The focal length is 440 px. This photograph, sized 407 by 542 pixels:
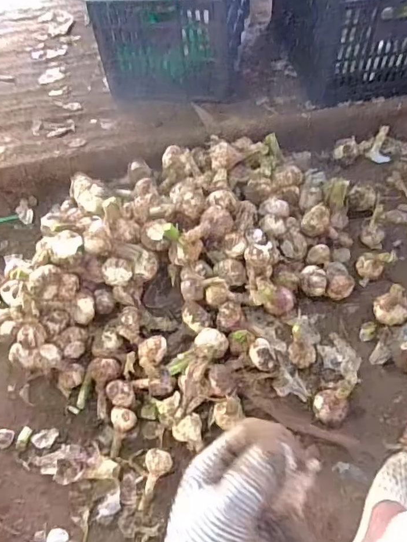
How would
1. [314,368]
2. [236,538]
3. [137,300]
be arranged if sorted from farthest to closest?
[137,300] > [314,368] > [236,538]

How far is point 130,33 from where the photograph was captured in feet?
2.972

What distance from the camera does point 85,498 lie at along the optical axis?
0.674 meters

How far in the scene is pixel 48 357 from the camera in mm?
709

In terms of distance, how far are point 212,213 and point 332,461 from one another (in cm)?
43.2

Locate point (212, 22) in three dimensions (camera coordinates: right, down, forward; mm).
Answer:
(18, -491, 854)

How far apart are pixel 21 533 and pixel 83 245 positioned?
447mm

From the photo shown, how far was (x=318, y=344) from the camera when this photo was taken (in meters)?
0.741

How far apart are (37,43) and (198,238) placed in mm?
819

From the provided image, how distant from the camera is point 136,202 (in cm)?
84.2

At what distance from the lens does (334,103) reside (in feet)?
3.115

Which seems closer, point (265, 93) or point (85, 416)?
point (85, 416)

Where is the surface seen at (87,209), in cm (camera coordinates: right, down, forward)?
(-22.3, -11.8, 84.5)

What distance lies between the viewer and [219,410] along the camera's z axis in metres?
0.680

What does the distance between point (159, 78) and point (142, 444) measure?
2.473 ft

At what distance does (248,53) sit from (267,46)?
5.9cm

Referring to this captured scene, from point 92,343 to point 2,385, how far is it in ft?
0.574

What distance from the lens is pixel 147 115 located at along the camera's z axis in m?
0.980

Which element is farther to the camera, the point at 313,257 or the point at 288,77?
the point at 288,77

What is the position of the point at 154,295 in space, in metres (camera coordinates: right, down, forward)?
(-0.092, 0.046, 0.828)

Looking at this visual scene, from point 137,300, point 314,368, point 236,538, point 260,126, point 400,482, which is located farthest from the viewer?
point 260,126

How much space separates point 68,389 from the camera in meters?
0.752

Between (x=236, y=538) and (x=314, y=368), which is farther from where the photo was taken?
(x=314, y=368)
